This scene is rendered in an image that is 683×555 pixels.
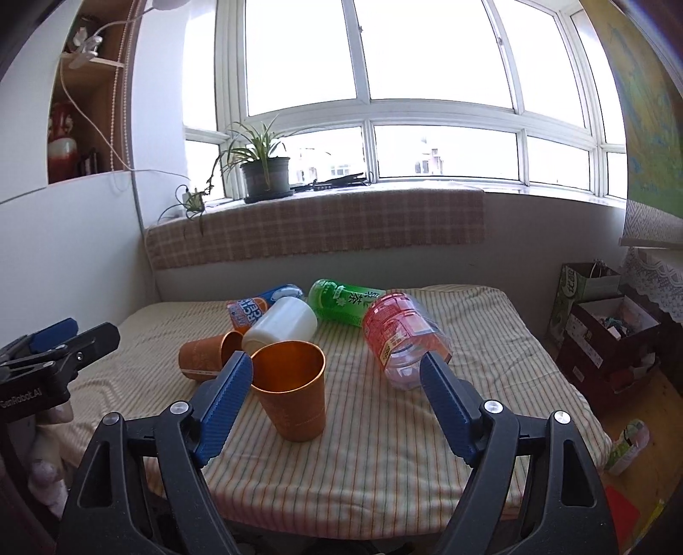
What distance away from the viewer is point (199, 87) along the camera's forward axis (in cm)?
88.8

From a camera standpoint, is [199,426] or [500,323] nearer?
[199,426]

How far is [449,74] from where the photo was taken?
0.977 meters

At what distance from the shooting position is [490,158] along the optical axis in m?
1.133

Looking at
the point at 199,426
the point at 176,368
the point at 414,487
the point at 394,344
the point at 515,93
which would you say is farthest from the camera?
the point at 515,93

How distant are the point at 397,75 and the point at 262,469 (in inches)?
60.89

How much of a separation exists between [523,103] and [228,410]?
1.728 metres

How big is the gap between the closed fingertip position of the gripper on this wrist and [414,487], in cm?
14.7

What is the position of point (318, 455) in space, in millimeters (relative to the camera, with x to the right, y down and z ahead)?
(-17, 159, 207)

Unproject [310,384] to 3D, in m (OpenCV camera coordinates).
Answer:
(-0.020, 0.077, 0.192)

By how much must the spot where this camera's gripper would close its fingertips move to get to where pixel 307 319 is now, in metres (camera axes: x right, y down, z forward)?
(-0.040, 0.011, 0.220)

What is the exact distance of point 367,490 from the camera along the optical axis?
0.167m

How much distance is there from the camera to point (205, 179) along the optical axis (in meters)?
1.060

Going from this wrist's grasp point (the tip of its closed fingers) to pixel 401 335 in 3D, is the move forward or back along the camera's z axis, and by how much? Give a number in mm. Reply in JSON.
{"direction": "forward", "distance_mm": 124}

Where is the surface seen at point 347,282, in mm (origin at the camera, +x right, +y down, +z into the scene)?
(25, -3, 624)

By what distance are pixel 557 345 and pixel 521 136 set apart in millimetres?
1151

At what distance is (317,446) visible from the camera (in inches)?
8.53

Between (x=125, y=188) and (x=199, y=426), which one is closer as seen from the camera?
(x=199, y=426)

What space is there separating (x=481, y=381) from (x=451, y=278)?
37.8 cm

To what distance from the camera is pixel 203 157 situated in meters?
1.029

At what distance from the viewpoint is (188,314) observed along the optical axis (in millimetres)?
506

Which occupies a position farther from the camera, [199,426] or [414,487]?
[414,487]

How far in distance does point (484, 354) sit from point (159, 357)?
0.505 meters

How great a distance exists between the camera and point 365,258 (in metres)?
0.598

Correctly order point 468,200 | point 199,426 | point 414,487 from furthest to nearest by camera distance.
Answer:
point 468,200 → point 414,487 → point 199,426

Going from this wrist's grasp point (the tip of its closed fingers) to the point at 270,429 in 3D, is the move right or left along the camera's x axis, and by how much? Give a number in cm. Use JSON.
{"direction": "left", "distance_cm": 7.0}

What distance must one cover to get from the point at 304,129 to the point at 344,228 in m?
0.892
